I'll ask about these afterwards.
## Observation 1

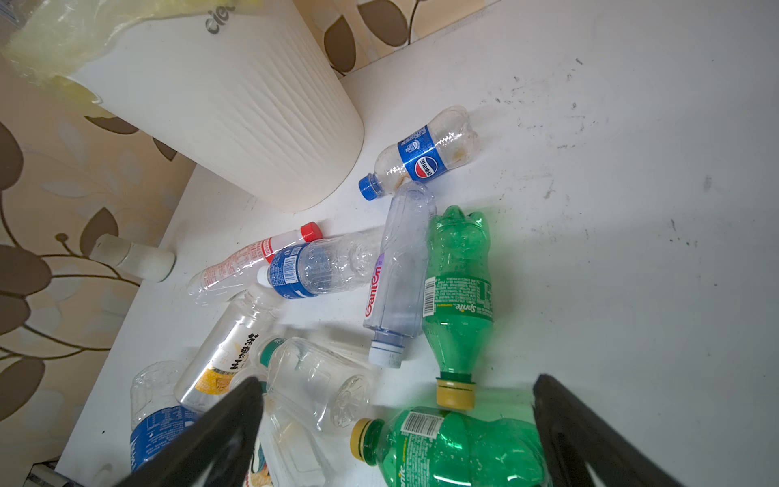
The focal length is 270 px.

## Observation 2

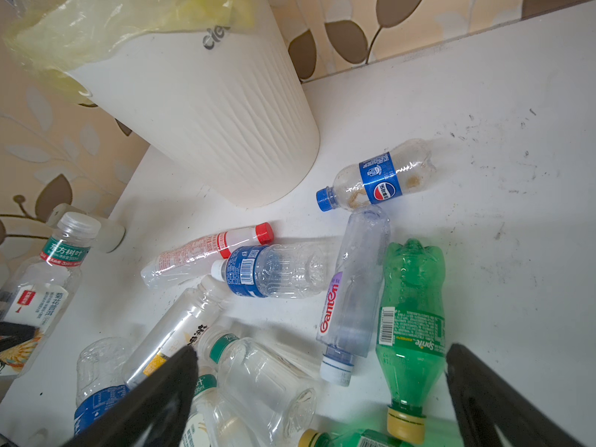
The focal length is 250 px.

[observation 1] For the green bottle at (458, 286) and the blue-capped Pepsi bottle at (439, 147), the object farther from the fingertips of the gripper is the blue-capped Pepsi bottle.
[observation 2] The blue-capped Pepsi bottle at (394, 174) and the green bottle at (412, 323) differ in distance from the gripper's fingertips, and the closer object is the green bottle.
